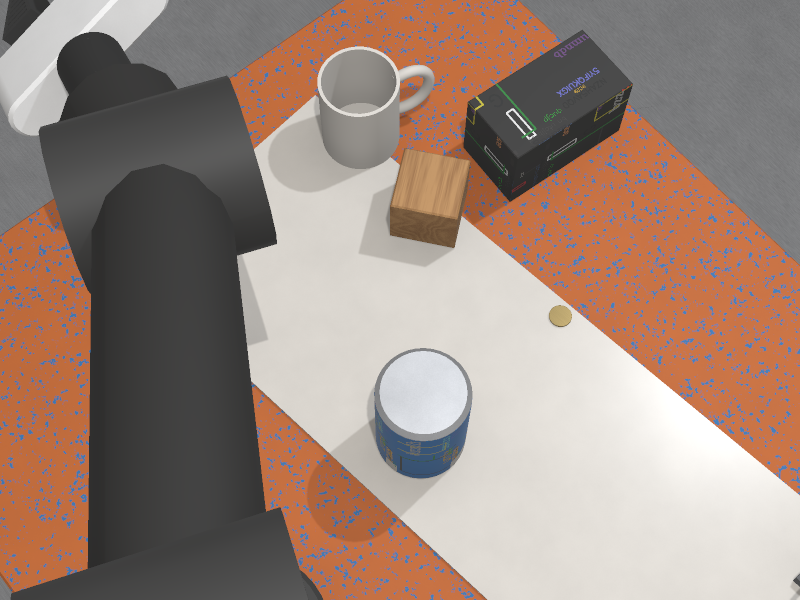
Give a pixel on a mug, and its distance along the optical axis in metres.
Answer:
(360, 93), 1.197 metres

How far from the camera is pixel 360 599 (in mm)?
1039

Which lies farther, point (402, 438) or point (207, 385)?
point (402, 438)

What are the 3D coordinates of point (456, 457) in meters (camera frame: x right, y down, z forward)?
(0.046, 0.127, 1.062)

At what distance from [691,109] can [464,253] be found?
1005 mm

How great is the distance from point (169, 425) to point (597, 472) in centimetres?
59.9

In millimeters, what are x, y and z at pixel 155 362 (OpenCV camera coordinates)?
(-106, 27, 572)

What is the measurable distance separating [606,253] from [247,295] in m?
0.316

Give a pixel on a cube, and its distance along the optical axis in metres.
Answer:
[429, 197], 1.112 metres

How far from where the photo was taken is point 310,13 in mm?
2111

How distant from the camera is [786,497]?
42.16 inches

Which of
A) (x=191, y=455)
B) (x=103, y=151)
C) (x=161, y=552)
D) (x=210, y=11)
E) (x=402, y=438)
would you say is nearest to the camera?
(x=161, y=552)

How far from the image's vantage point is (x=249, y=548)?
0.480m

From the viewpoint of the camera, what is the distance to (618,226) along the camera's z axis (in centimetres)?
117.0

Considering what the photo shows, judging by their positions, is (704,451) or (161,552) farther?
(704,451)

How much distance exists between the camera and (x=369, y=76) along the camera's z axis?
117.0 centimetres

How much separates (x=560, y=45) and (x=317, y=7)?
1.032 metres

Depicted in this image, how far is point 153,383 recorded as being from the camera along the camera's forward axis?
1.845 feet

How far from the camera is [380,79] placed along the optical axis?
3.825ft
